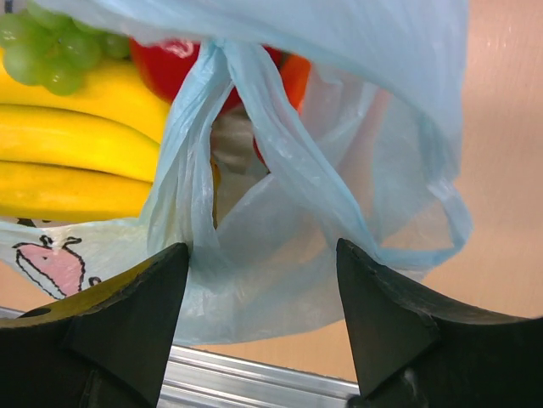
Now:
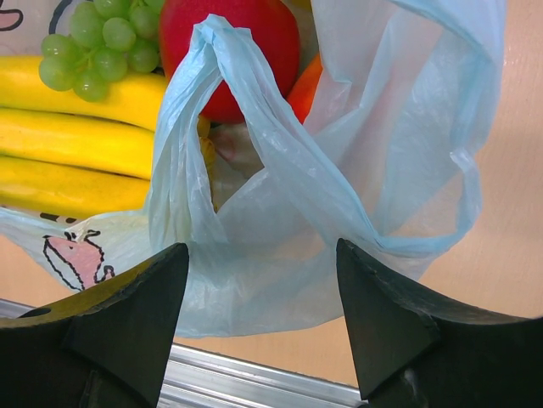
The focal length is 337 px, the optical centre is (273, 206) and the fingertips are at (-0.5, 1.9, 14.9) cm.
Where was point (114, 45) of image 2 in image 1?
[86, 28]
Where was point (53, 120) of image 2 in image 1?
[13, 113]
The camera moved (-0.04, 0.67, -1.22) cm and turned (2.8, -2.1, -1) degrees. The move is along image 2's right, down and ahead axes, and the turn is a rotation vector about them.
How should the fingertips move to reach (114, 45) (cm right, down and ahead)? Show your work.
In image 1: (86, 28)
Lens distortion: small
Corrected for the turn = (86, 28) rotated by (-2.8, 2.1, 1) degrees = (109, 49)
Shift in x = 109 - 114 = -5 px, too small to triangulate
Depth by eye: about 19.4 cm
Right of the camera: about -9.3 cm
Down from the camera: about -9.4 cm
From the fingertips = (right, down, depth) - fingertips = (-9.3, -9.4, 19.4) - (-0.5, 1.9, 14.9) = (-8.8, -11.3, 4.5) cm
Is that point where the fingertips would close? no
